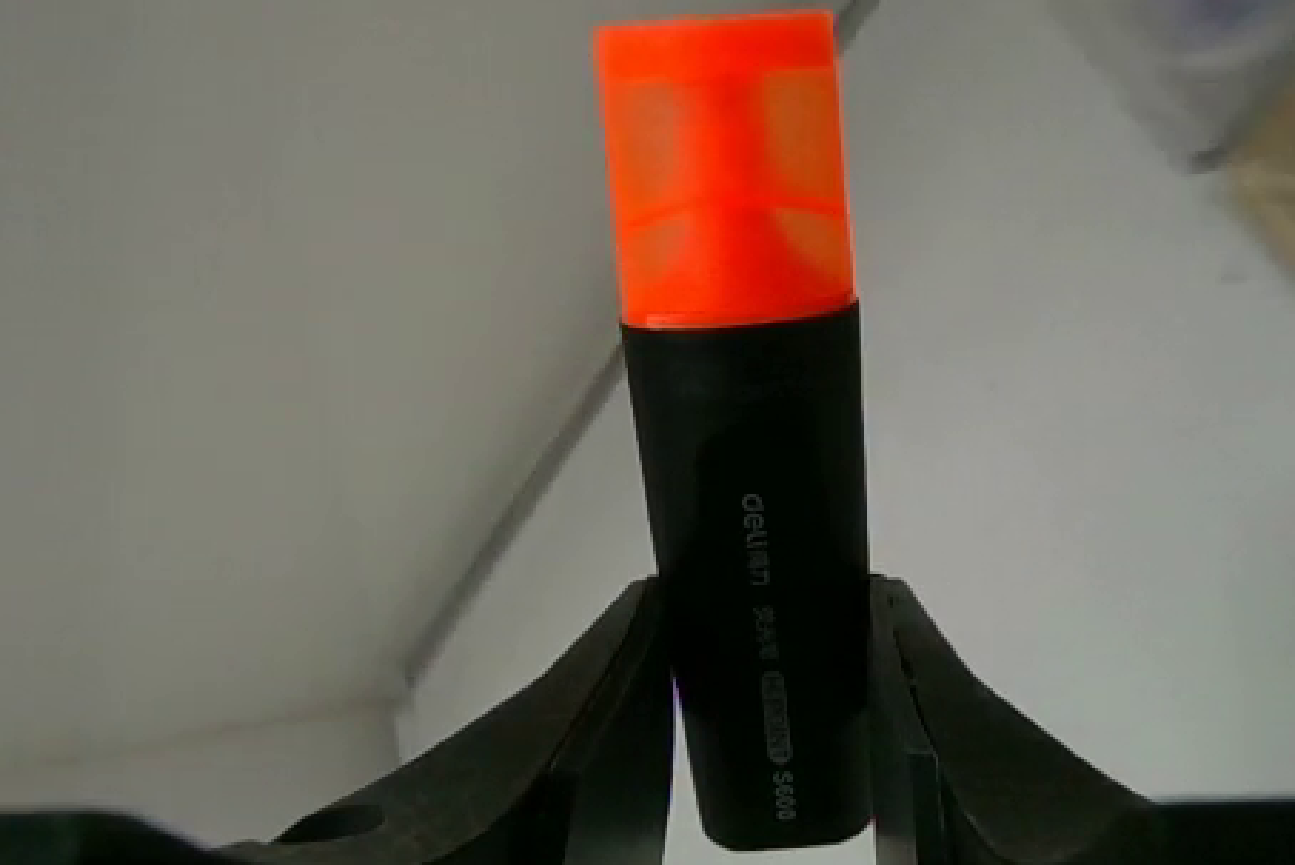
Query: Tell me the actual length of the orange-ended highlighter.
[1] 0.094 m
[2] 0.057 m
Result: 1
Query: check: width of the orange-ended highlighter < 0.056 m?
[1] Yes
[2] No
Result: 1
